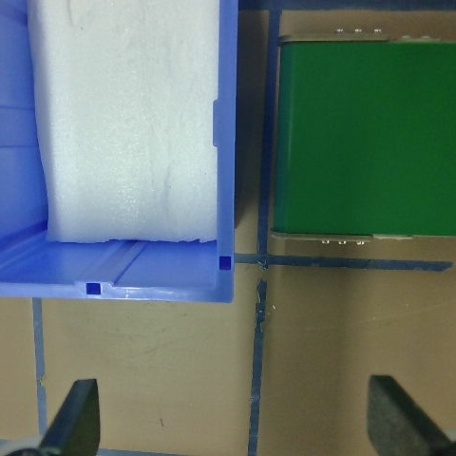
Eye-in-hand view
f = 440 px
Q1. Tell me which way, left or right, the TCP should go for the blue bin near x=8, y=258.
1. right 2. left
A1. 2

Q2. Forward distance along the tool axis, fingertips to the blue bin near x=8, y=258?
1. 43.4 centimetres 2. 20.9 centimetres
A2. 2

